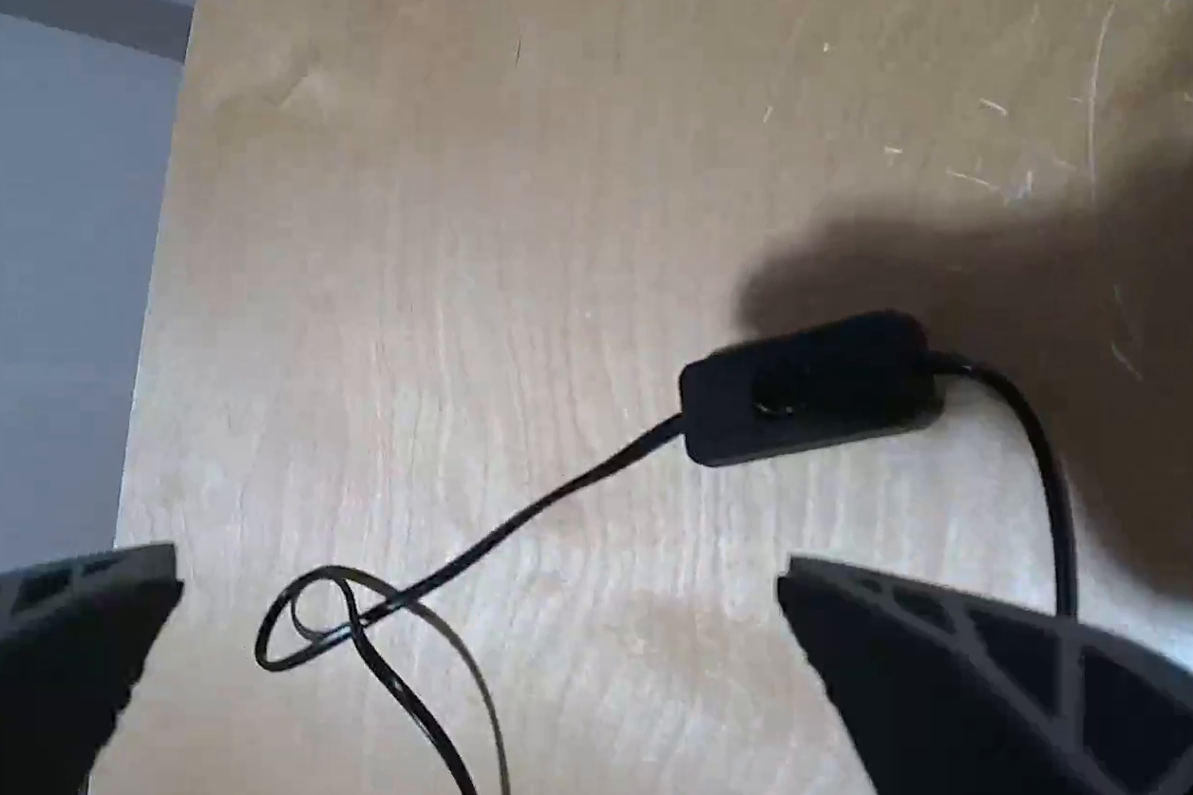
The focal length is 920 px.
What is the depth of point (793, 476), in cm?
22.0
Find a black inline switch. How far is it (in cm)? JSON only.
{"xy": [848, 380], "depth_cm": 19.7}
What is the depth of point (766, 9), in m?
0.237
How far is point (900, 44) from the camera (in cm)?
20.9
